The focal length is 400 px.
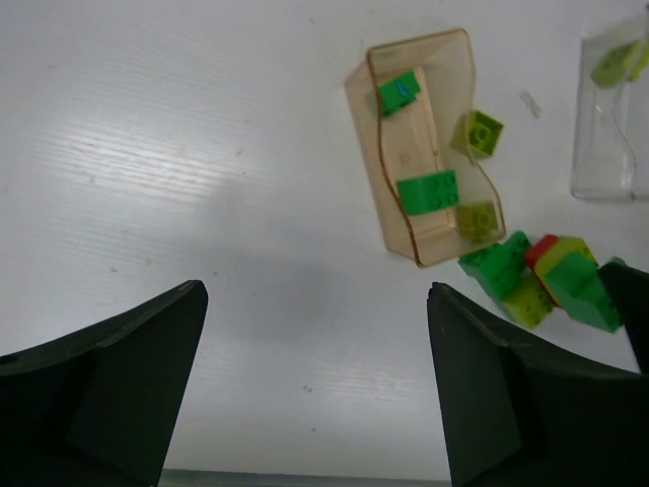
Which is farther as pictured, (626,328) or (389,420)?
(389,420)

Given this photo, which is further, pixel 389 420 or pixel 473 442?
pixel 389 420

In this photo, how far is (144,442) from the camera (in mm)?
103

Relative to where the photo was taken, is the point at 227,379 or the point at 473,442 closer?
the point at 473,442

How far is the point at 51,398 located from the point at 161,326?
0.142ft

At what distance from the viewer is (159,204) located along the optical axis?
0.305 m

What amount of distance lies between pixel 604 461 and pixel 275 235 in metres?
0.290

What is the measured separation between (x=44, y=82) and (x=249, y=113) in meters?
0.143

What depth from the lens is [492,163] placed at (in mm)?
372

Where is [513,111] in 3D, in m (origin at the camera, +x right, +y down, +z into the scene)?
(0.178, -0.128, 0.371)

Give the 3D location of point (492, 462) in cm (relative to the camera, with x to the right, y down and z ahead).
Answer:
(3.6, 4.6, 8.4)

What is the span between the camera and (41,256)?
28.9cm

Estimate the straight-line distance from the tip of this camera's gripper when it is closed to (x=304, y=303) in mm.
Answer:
197

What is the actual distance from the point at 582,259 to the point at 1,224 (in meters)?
0.430

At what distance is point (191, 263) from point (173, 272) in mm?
15

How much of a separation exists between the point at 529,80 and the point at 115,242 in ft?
1.283

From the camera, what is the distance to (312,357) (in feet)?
1.151

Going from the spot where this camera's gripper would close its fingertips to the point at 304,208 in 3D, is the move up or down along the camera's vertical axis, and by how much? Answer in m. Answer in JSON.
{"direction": "up", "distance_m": 0.049}

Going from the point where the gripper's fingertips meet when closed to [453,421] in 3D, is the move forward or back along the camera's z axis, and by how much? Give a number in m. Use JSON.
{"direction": "back", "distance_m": 0.039}

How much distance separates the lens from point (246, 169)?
1.043 ft

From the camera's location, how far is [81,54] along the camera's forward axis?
0.919 ft

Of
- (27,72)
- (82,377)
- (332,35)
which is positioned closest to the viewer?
(82,377)

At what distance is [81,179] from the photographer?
0.289m

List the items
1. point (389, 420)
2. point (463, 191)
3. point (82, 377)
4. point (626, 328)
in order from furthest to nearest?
point (389, 420) → point (463, 191) → point (626, 328) → point (82, 377)

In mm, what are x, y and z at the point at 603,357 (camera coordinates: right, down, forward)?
(310, 122, 437)

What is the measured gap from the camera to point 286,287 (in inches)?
13.29

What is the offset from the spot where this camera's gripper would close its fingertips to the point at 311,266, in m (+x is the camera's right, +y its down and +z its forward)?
(-0.005, 0.000, 0.191)
